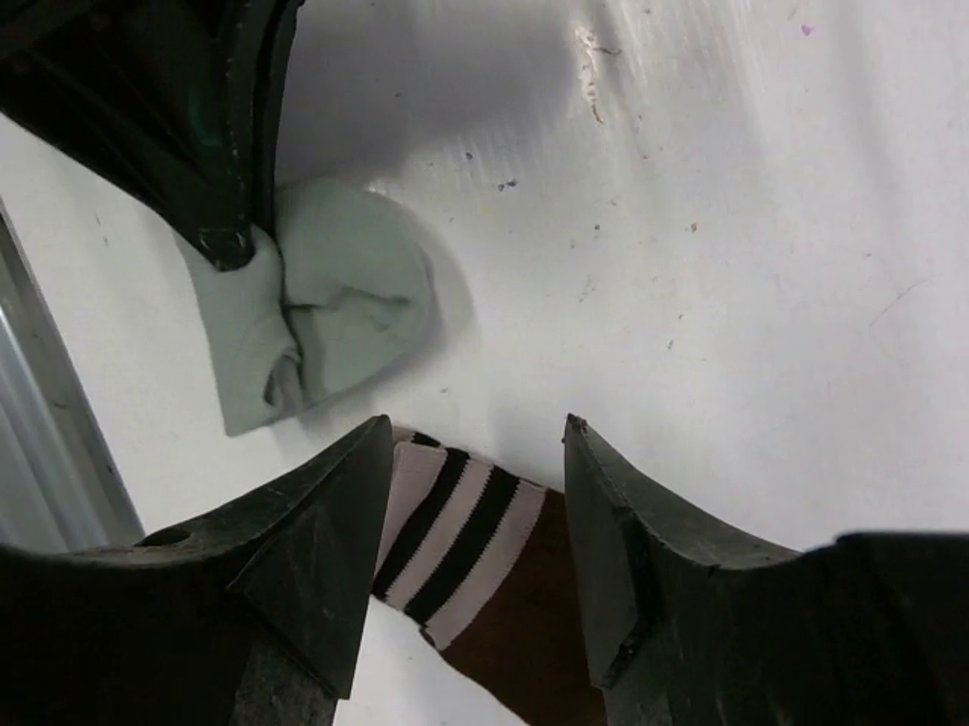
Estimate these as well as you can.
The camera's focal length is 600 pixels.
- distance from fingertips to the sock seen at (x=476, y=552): 8.4 cm
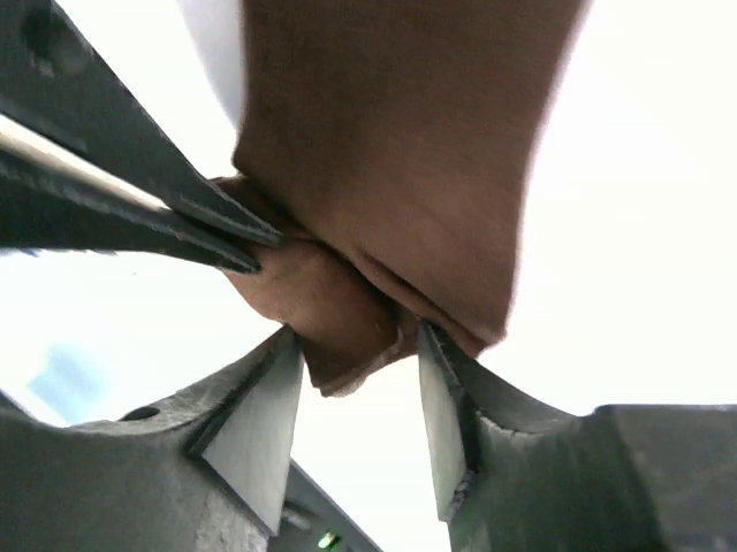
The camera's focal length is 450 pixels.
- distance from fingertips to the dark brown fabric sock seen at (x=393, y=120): 6.9 cm
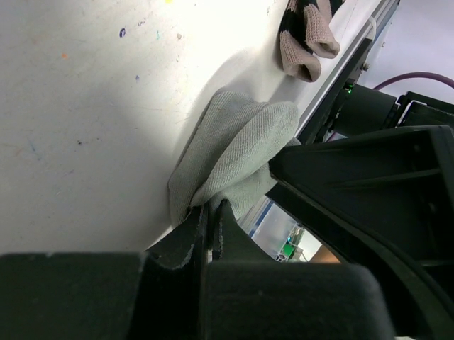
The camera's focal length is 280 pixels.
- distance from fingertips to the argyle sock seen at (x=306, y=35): 9.8 cm
